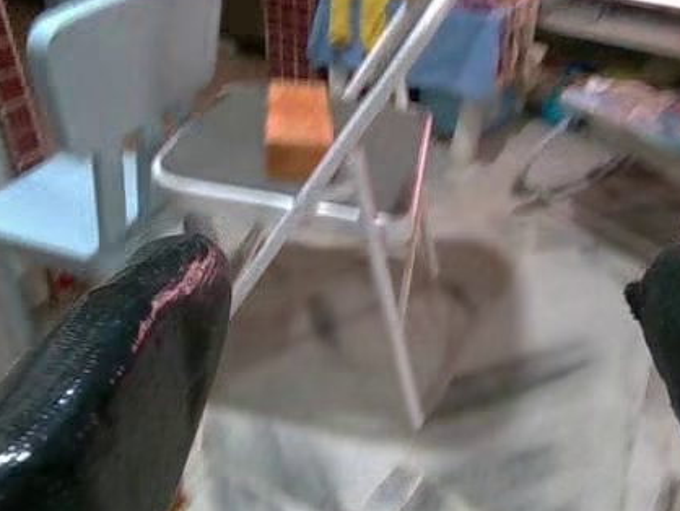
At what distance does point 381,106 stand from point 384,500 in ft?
1.888

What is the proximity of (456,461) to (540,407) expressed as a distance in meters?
0.192

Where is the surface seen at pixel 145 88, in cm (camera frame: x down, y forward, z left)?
(-22.9, 91.2, 26.5)

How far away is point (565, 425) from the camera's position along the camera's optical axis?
1077 mm

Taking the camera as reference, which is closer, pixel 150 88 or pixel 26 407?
pixel 26 407

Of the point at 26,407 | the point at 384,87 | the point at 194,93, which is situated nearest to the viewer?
the point at 26,407

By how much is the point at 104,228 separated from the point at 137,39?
0.269 m

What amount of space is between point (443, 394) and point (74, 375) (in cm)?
111.1

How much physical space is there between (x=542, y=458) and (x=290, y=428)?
40.3 centimetres

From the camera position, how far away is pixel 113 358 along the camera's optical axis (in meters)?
0.068

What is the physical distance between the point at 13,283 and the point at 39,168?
204 mm

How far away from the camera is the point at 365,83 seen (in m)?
1.158

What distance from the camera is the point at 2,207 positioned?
3.461 ft

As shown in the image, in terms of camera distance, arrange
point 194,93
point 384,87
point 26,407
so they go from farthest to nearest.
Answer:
point 194,93, point 384,87, point 26,407

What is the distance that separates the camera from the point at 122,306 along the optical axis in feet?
0.242

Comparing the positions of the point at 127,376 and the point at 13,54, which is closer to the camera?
the point at 127,376

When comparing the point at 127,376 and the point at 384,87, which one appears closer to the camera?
the point at 127,376

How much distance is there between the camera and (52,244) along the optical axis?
3.201ft

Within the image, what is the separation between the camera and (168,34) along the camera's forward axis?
0.916 m

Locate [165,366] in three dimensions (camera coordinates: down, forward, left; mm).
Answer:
(13, 76, 20)

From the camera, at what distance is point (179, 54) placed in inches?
37.83

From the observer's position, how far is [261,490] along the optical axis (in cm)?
98.7

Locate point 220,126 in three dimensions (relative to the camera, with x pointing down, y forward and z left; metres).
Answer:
(-0.202, 1.033, 0.185)
